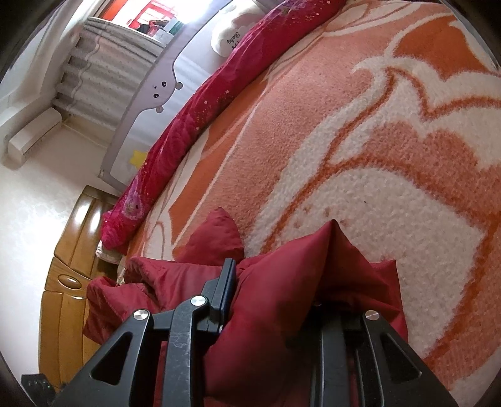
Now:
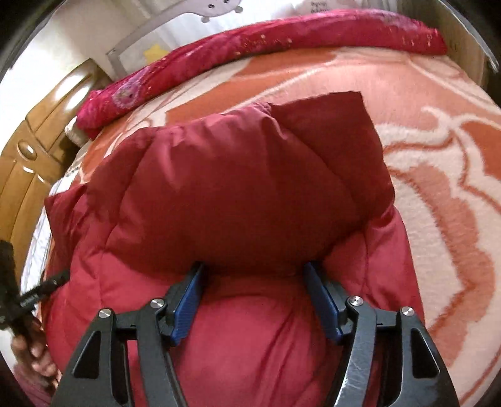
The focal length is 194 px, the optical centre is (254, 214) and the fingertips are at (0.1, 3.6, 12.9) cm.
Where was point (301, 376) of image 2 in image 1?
out of view
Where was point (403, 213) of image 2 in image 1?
[373, 201]
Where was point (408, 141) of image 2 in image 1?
[350, 120]
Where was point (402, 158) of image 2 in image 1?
[351, 142]
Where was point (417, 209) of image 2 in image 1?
[387, 185]
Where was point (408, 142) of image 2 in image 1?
[351, 120]
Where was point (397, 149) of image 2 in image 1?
[343, 137]
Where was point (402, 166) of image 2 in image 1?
[354, 150]
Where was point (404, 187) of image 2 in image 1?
[364, 171]
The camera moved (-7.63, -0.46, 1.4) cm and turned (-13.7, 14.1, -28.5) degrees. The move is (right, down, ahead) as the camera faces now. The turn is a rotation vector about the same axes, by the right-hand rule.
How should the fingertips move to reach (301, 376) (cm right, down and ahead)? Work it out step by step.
In image 1: out of view, so can't triangulate
Depth by eye ≈ 7.2 cm
Right of the camera ≈ 2.5 cm
Down from the camera ≈ 8.4 cm
Offset = (right, down, depth) - fingertips = (2.5, 8.4, 7.2) - (0.1, 3.6, 12.9) = (2.4, 4.8, -5.7) cm
Between the fingers? no
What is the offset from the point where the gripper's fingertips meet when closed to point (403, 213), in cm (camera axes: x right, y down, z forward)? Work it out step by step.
In image 1: (373, 201)
Lens distortion: too large to triangulate
Depth by eye ≈ 14.3 cm
Right of the camera ≈ 14.2 cm
Down from the camera ≈ -0.1 cm
Offset = (right, down, depth) - fingertips = (14.2, -0.1, 14.3) - (0.1, 3.6, 12.9) = (14.1, -3.7, 1.4) cm
Between the fingers? no
